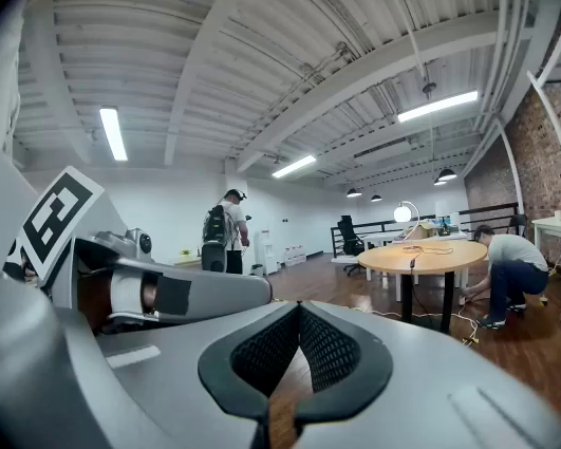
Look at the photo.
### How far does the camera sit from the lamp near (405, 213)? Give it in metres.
0.97

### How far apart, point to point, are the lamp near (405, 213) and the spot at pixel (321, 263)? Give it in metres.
3.60

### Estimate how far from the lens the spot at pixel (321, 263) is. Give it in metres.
4.35

